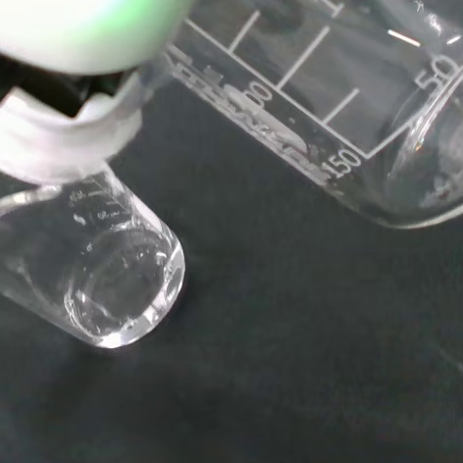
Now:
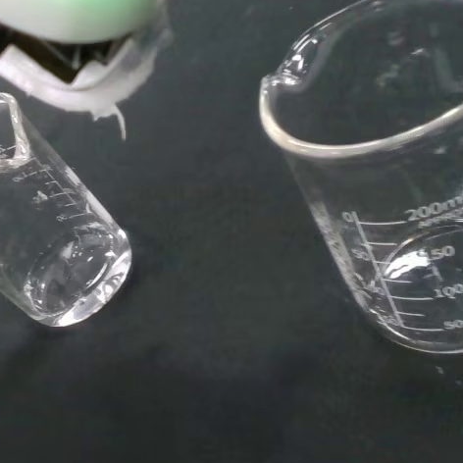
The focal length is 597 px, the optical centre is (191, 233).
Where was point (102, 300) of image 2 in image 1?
[154, 320]
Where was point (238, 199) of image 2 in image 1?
[315, 200]
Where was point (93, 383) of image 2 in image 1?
[148, 428]
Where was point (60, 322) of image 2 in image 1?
[107, 344]
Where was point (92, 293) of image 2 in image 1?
[142, 315]
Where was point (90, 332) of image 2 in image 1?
[143, 357]
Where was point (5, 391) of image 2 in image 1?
[50, 421]
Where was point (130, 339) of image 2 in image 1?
[189, 377]
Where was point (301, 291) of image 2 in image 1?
[402, 344]
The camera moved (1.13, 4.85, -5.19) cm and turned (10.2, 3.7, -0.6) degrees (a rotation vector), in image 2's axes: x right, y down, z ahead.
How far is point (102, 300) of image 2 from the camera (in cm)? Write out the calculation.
In image 1: (154, 320)
Lens distortion: small
Corrected for the turn = (154, 320) rotated by (-10.2, -3.7, 0.6) degrees = (111, 433)
Disparity in y = 433 − 300 = 133 px
Pixels from centre = 433 − 233 = 200 px
Depth = (focal length × move down − pixels from centre × move ahead) ÷ disparity = (597 × 4.85 − 200 × (-5.19)) ÷ 133 = (2895.45 − (-1038)) ÷ 133 = 3933.45 ÷ 133 = 29.6 cm
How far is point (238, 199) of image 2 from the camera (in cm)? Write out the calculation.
In image 1: (315, 200)
Lens distortion: small
Corrected for the turn = (315, 200) rotated by (-10.2, -3.7, 0.6) degrees = (276, 308)
Disparity in y = 308 − 199 = 109 px
Pixels from centre = 308 − 233 = 75 px
Depth = (focal length × move down − pixels from centre × move ahead) ÷ disparity = (597 × 4.85 − 75 × (-5.19)) ÷ 109 = (2895.45 − (-389.25)) ÷ 109 = 3284.7 ÷ 109 = 30.1 cm
